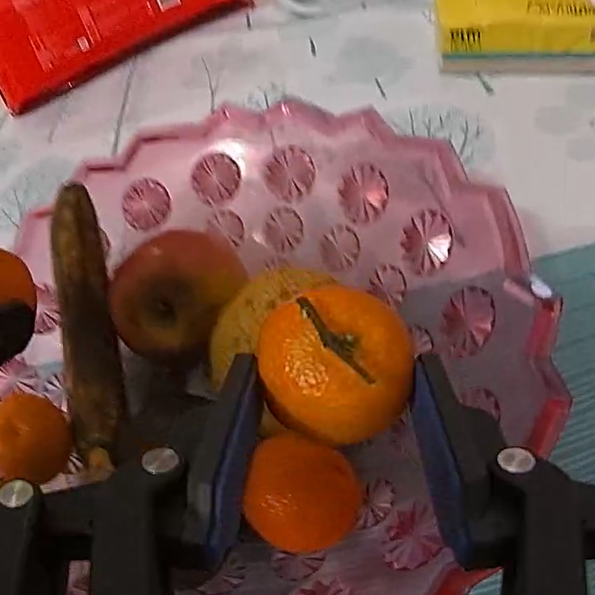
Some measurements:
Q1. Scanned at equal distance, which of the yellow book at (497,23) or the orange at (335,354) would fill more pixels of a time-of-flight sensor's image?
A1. The yellow book

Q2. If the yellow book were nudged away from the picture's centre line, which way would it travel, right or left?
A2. Right

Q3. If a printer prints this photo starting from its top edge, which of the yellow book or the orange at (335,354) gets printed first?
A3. The yellow book

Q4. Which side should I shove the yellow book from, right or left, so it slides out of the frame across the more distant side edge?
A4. Right

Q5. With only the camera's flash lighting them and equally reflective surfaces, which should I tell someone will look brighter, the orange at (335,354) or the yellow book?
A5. The orange

